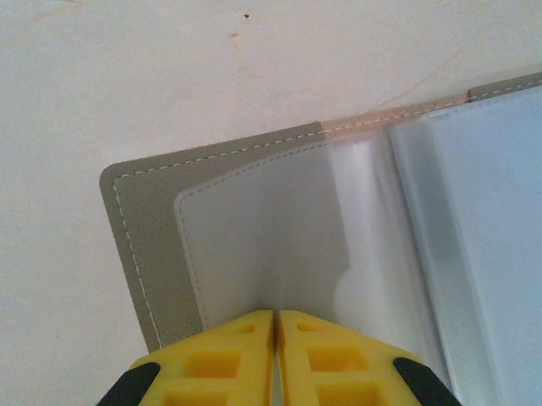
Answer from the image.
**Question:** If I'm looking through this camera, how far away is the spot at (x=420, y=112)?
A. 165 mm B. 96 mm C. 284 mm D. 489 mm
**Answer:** B. 96 mm

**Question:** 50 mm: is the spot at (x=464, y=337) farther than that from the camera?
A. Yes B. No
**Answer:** A. Yes

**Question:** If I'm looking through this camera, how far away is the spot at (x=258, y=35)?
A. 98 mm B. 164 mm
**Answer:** A. 98 mm

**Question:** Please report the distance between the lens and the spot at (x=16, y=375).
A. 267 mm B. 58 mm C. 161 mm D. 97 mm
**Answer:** D. 97 mm

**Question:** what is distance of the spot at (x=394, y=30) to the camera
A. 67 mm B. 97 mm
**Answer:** B. 97 mm

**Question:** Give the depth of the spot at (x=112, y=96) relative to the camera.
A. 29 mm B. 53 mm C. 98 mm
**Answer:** C. 98 mm

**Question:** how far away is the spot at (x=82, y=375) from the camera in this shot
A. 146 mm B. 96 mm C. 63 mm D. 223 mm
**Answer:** B. 96 mm

